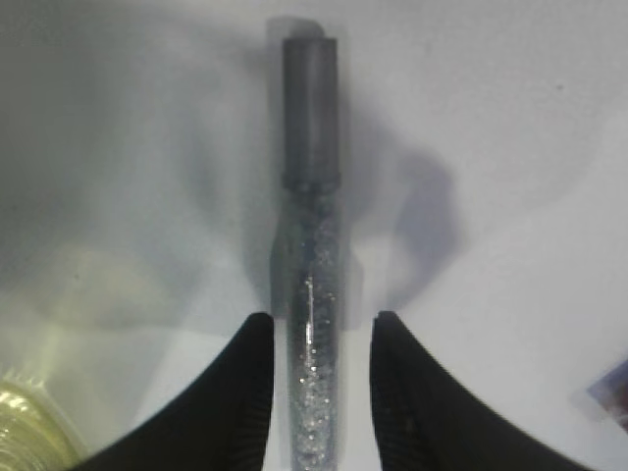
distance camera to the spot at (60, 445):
0.137 meters
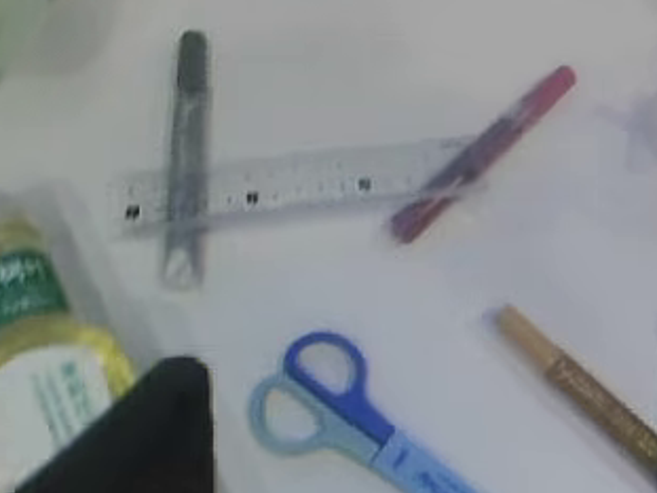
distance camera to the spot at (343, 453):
0.421 meters
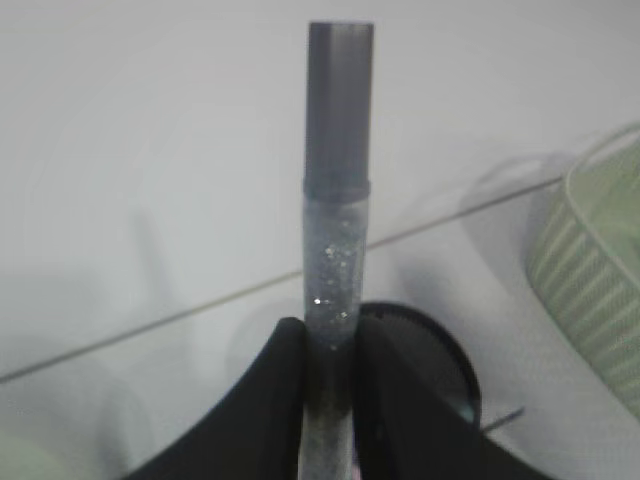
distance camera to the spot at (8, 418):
0.279 meters
